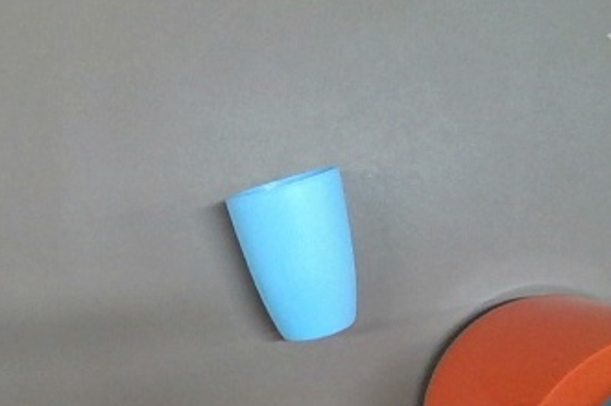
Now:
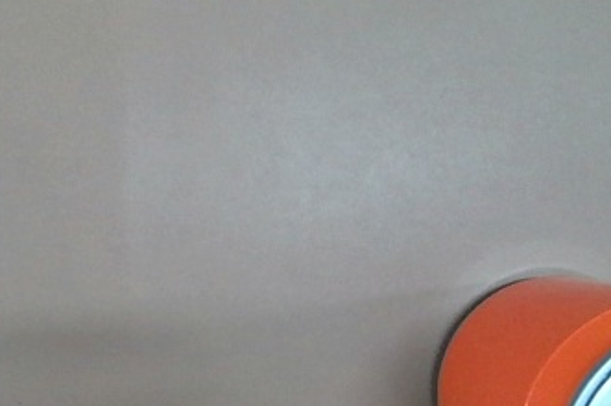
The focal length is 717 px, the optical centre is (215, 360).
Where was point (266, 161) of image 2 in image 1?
[221, 181]
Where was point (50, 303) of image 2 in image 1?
out of view
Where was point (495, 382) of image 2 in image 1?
out of view
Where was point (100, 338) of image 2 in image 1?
[47, 383]
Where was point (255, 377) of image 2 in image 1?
out of view
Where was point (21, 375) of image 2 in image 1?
out of view
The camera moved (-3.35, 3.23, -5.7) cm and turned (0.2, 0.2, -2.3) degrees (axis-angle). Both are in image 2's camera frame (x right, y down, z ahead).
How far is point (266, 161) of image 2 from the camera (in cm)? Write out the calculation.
Same point in image 1: (221, 181)
Lens distortion: small
Corrected for the turn = (221, 181) rotated by (-0.2, -0.2, 2.3) degrees = (226, 184)
Disparity in x = 226 − 266 = -40 px
Pixels from centre = 226 − 215 = 11 px
Depth = (focal length × move right − pixels from centre × move ahead) / disparity = (717 × (-3.35) − 11 × (-5.7)) / (-40) = (-2401.95 − (-62.7)) / (-40) = -2339.25 / (-40) = 58.5 cm
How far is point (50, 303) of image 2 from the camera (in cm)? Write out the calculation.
Same point in image 1: out of view, so can't triangulate
Estimated depth ≈ 59.7 cm
